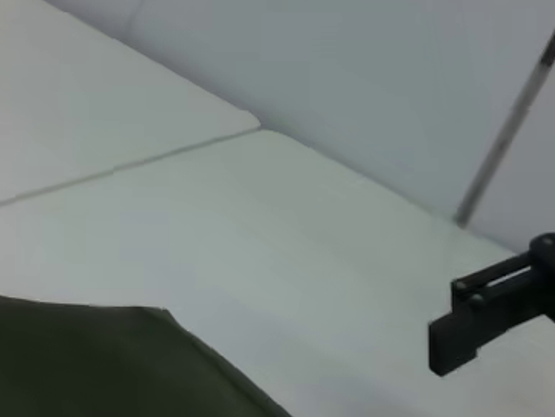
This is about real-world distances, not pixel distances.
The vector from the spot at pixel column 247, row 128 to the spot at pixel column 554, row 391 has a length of 37.6 centimetres.
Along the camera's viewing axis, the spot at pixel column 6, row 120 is 66.0 centimetres out.
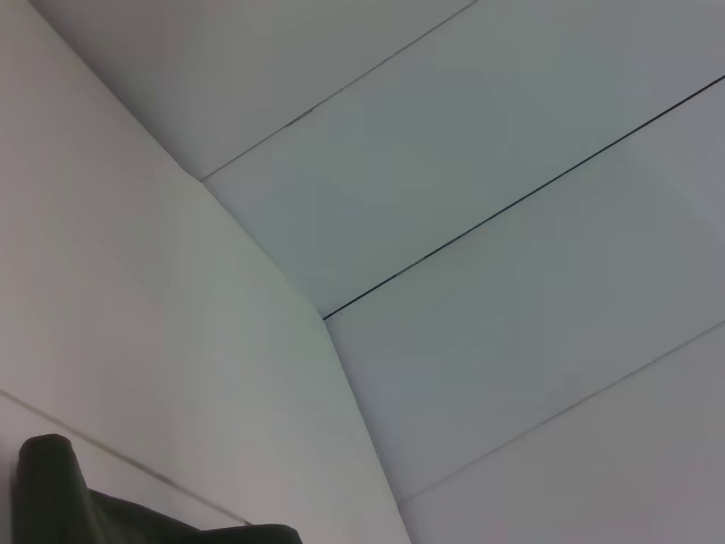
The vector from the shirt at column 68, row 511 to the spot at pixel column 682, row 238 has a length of 100.4 centimetres.
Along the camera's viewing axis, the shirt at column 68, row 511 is 31.9 centimetres out.
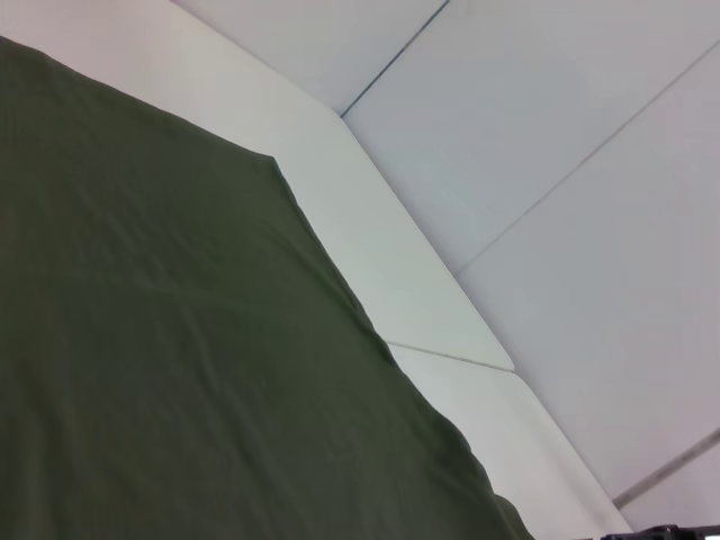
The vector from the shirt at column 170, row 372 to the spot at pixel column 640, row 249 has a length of 70.6 centimetres.
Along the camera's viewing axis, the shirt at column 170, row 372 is 40.1 centimetres out.
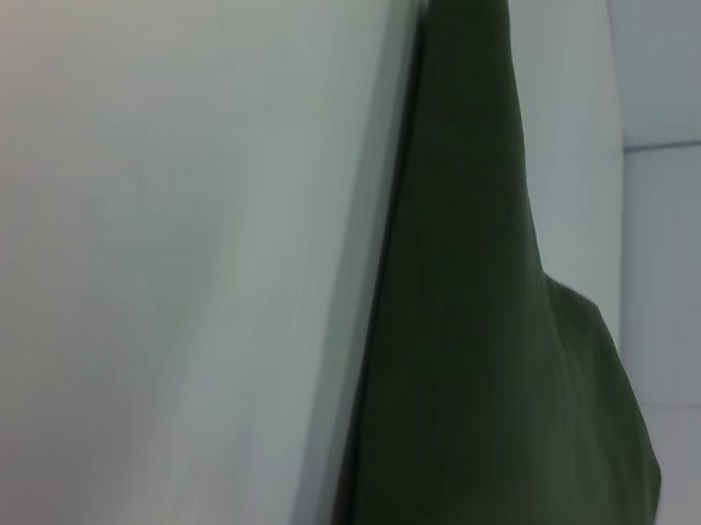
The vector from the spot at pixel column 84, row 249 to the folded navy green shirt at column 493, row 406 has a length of 13.9 centimetres.
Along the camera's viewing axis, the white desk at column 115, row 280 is 14.1 centimetres out.
